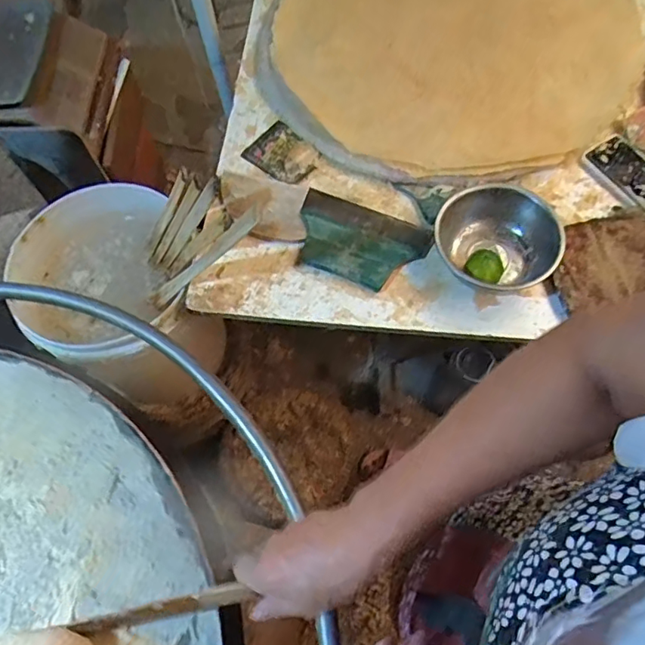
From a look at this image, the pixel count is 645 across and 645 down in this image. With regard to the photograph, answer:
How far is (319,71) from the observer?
0.966 meters

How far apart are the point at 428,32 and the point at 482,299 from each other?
486 mm

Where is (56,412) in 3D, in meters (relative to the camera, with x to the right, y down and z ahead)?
(-0.260, 0.088, 0.541)

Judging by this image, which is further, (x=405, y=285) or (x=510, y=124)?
(x=510, y=124)

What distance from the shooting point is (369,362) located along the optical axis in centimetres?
144.7

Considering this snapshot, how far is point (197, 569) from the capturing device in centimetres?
48.1

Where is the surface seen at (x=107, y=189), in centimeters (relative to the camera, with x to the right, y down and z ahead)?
(-33.8, -20.9, 87.1)

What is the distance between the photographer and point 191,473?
108.2cm

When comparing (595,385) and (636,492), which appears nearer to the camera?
(636,492)

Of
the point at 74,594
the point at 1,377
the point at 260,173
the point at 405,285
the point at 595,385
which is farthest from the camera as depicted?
the point at 260,173

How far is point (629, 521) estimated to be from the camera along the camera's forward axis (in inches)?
9.91

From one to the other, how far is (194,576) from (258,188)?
56.9 cm

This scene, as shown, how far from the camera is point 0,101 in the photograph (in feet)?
3.862

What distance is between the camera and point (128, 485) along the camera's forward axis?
507mm

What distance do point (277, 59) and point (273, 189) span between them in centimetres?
26.9

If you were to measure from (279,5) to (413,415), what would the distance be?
36.59 inches

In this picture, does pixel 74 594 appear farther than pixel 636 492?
Yes

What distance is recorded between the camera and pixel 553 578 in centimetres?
25.8

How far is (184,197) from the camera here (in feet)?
2.733

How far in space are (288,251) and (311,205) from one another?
0.285ft

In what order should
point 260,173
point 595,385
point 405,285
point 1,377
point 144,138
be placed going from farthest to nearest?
point 144,138
point 260,173
point 405,285
point 1,377
point 595,385

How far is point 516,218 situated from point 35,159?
1002mm

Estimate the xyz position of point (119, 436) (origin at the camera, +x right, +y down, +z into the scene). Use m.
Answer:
(-0.193, 0.108, 0.527)
